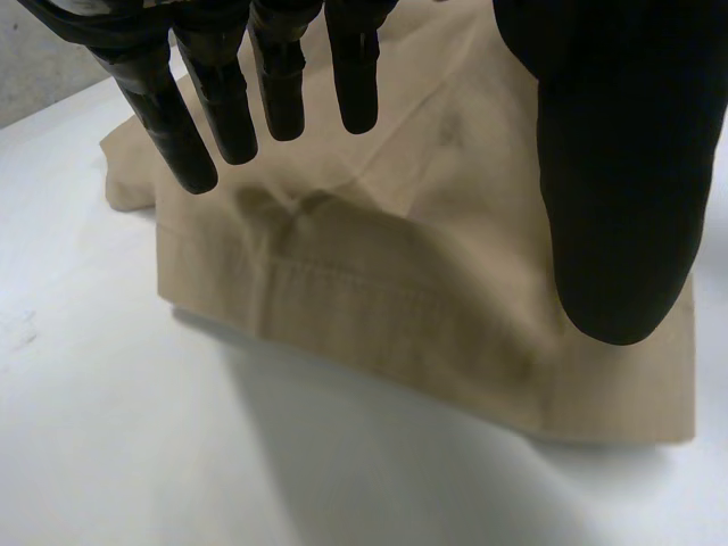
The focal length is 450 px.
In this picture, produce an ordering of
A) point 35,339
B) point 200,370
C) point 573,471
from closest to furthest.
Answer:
point 573,471 → point 200,370 → point 35,339

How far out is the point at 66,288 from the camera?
0.268 metres

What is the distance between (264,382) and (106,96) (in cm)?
58.9

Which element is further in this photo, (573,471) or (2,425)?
(2,425)

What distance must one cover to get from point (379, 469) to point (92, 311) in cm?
18.9

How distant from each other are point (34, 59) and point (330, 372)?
0.738m

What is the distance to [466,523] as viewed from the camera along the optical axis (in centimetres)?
12.7

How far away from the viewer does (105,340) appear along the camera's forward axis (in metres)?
0.222

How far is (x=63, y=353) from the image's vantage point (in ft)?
0.737

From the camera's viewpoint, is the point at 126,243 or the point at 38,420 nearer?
the point at 38,420

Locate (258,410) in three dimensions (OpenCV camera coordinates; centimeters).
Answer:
(-4.1, 5.1, 17.0)

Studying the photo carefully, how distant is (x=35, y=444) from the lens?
0.188 meters

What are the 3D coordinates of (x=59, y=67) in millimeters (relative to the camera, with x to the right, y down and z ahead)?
(-451, -309, 653)

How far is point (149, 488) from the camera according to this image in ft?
0.521

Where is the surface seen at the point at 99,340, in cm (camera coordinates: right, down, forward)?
(-13.4, 3.2, 22.4)

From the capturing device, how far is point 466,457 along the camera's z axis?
13.9cm

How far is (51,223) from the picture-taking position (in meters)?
0.342

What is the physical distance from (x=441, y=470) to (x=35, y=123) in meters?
0.724

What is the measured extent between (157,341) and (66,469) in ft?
0.201

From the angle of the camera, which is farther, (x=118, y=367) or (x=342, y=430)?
(x=118, y=367)

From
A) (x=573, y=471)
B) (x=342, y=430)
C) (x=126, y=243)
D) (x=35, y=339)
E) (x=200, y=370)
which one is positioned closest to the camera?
(x=573, y=471)

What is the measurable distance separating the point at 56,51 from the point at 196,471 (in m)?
0.735

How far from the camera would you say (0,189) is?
0.440 metres
